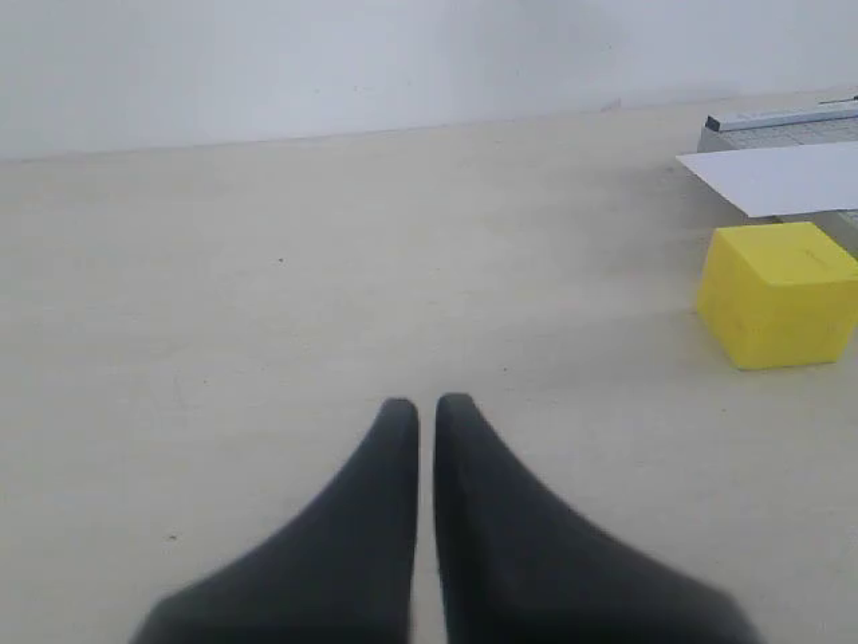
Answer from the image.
lateral gap from the jaws to the yellow cube (centimetres; positive means left):
-18
the yellow cube depth along approach from fingertips (centimetres):
22
